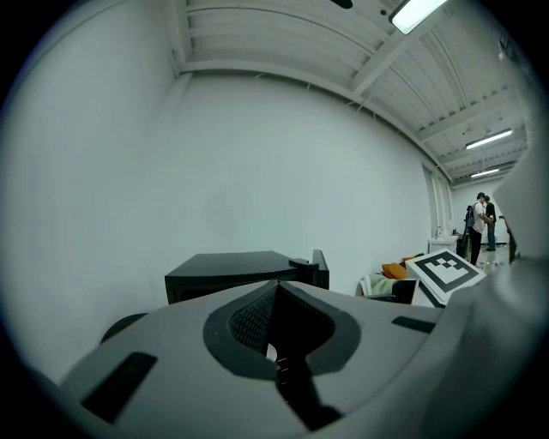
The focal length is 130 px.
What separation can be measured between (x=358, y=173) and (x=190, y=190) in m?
1.427

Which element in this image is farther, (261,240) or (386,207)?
(386,207)

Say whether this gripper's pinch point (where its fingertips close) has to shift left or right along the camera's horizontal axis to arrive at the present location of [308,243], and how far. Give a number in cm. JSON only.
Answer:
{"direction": "right", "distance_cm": 22.8}

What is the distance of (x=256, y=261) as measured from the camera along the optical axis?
1.408 ft

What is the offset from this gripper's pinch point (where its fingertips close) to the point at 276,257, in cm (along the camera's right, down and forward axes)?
(-0.4, 10.0, 37.4)

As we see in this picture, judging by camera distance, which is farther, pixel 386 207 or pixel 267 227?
pixel 386 207

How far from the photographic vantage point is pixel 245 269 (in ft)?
1.062

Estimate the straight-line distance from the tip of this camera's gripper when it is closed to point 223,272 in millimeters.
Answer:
241

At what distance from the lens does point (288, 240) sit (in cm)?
87.5

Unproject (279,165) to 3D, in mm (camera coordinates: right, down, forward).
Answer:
(26, -384, 901)

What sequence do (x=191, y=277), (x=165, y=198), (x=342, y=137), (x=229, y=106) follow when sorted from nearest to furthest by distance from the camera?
(x=191, y=277)
(x=165, y=198)
(x=229, y=106)
(x=342, y=137)

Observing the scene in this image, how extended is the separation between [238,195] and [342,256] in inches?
36.72

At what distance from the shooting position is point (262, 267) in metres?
0.340

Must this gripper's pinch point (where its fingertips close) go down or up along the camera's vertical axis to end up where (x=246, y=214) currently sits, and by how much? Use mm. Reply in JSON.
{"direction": "up", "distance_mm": 72}

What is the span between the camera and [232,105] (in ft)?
2.796

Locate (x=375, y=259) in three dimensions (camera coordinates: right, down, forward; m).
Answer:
(0.994, 0.418, 1.075)

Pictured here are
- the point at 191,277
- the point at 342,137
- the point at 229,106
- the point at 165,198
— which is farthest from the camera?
the point at 342,137

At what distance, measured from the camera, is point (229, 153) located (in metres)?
0.823

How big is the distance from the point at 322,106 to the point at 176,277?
1.707 metres

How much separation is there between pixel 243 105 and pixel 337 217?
122.3 cm

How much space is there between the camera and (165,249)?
67.4 cm

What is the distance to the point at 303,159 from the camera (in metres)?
0.953

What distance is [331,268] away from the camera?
3.095ft

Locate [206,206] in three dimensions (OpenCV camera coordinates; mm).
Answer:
(-440, -73, 763)

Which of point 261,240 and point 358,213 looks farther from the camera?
point 358,213

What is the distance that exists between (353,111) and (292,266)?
1949mm

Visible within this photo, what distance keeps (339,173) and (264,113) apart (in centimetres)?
81.8
